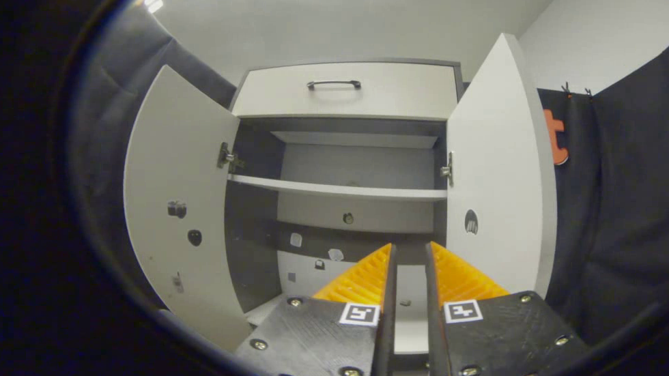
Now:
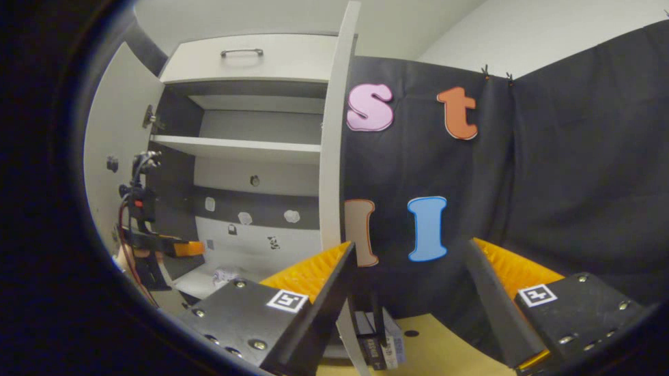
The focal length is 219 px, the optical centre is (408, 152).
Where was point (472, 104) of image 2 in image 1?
[561, 126]
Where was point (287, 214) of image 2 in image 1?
hidden
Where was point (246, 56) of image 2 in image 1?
[339, 89]
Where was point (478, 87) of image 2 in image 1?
[563, 107]
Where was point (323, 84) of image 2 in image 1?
[438, 123]
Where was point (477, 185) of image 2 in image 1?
[571, 210]
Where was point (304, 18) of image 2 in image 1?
[366, 44]
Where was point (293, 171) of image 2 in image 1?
[394, 209]
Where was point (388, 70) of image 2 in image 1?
hidden
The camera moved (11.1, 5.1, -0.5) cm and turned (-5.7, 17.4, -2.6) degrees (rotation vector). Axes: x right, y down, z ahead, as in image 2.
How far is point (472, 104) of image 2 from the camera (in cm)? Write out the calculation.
In image 1: (561, 126)
Lens distortion: too large to triangulate
Depth ~ 88.1 cm
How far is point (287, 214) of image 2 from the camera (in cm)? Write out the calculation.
In image 1: hidden, so can't triangulate
Depth ~ 56.2 cm
